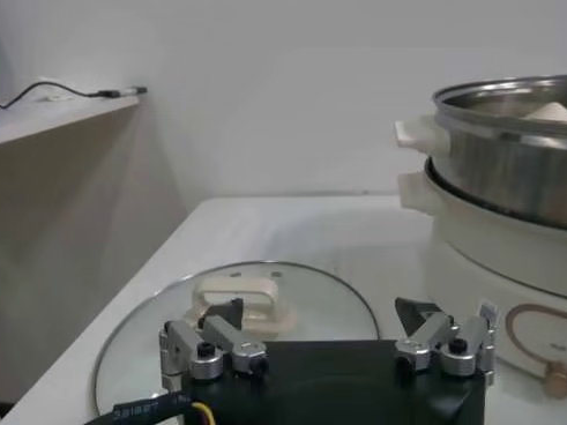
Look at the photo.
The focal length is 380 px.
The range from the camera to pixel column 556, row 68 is 58.2 cm.
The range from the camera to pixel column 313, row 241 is 56.8 cm.
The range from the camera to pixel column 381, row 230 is 58.5 cm.
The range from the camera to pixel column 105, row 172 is 77.2 cm.
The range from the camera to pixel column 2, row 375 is 105.5 cm.
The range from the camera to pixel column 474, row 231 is 31.1 cm.
